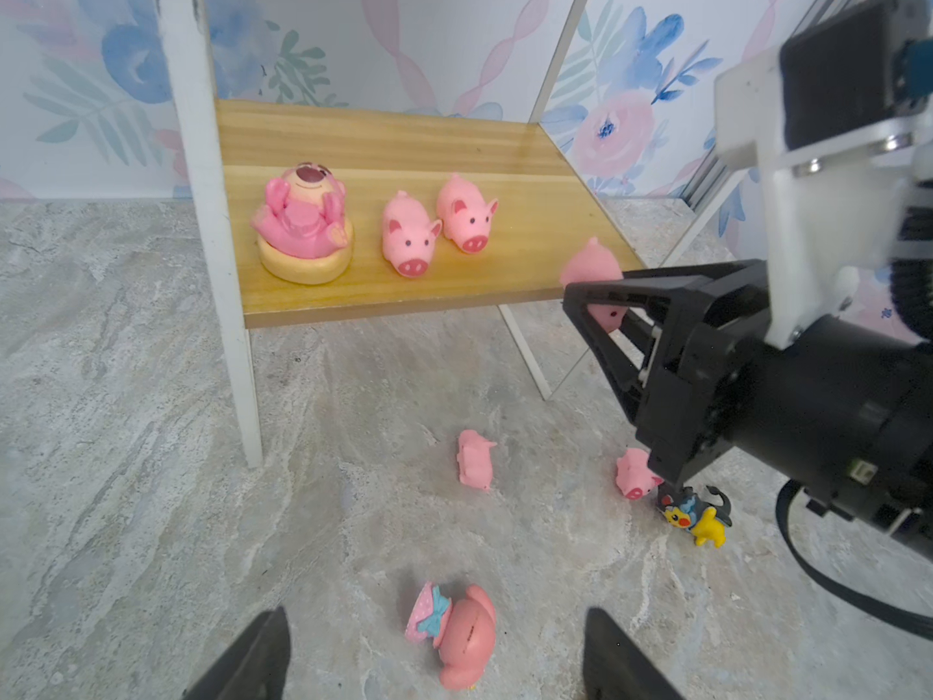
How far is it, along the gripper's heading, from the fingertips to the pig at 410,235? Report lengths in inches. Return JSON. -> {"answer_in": 7.5}
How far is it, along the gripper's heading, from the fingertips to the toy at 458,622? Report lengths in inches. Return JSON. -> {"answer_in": 4.9}
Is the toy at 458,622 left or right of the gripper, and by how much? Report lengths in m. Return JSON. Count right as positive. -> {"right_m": 0.016}
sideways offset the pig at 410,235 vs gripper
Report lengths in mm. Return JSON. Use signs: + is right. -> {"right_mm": -13}
